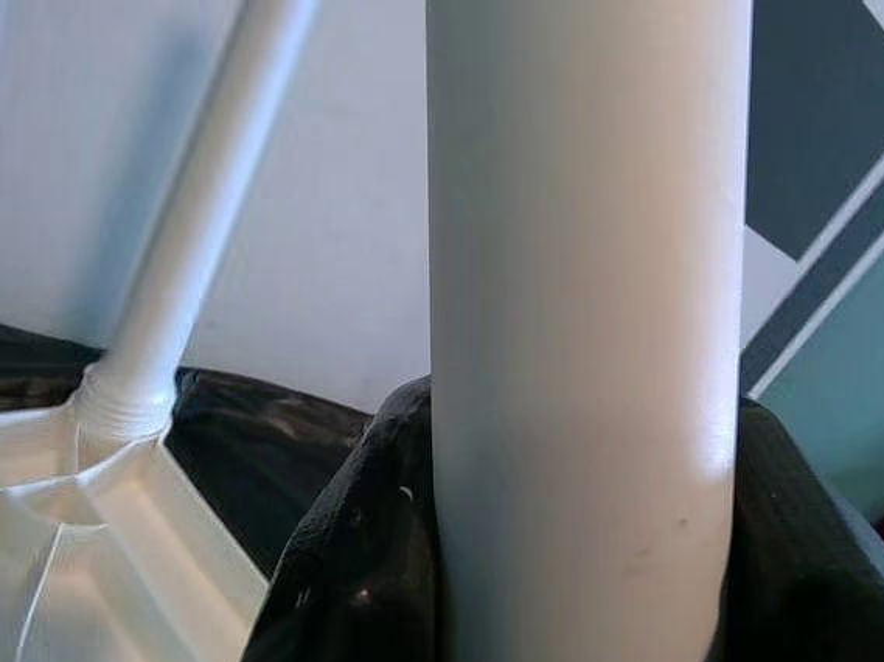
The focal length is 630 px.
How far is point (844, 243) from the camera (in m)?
0.900
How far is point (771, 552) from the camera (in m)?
0.056
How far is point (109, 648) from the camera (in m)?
0.286
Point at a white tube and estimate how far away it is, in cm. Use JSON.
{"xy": [588, 117], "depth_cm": 5.7}
